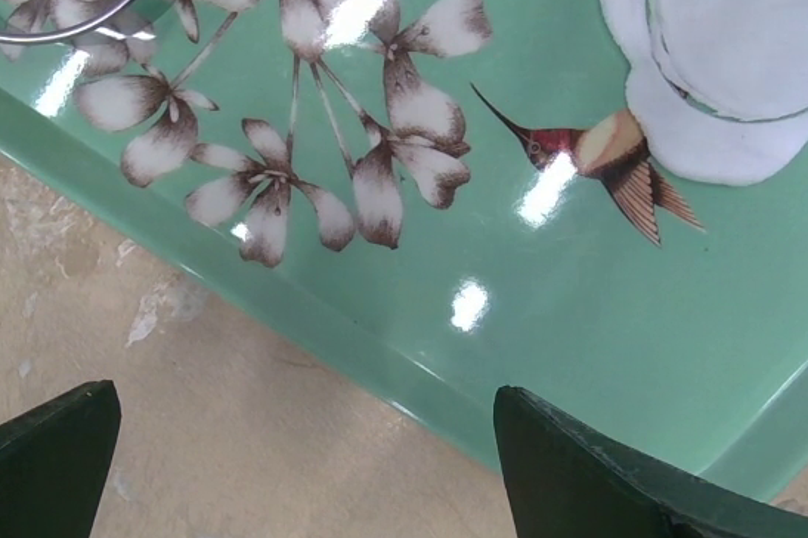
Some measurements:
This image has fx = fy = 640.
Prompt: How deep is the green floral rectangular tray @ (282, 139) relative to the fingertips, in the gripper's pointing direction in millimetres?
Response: Something like 78 mm.

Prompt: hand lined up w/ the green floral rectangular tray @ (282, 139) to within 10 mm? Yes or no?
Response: No.

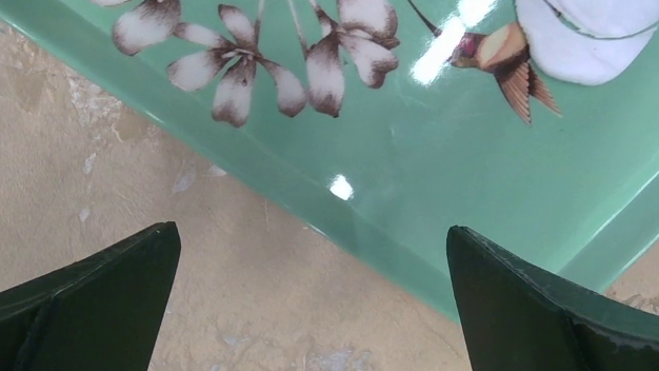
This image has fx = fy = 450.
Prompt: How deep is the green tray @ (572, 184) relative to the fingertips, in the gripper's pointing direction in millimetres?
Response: Something like 49 mm.

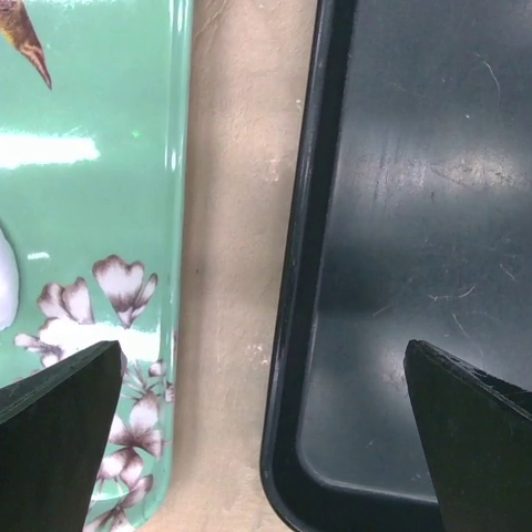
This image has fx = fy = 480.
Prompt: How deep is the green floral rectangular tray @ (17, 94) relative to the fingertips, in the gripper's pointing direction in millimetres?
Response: Something like 116 mm.

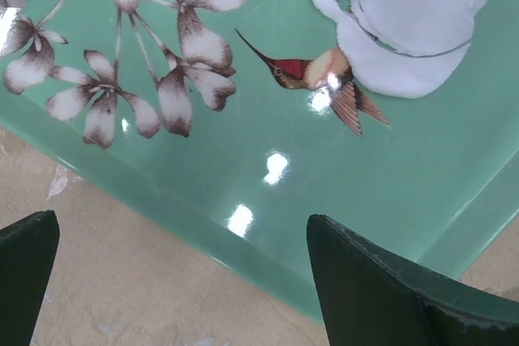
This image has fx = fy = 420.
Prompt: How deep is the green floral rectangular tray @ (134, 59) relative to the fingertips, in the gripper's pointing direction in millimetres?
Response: Something like 75 mm.

